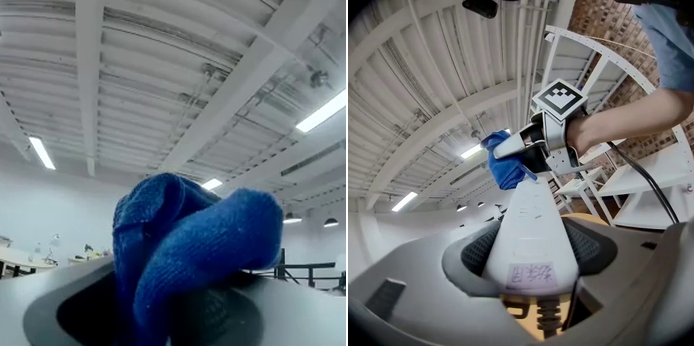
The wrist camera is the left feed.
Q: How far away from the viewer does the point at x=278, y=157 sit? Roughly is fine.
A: 3.0 meters
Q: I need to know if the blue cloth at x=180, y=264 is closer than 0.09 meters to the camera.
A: Yes
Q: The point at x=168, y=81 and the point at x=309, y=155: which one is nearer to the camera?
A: The point at x=168, y=81
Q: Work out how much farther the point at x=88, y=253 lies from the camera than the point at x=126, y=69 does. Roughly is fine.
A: 1.4 meters
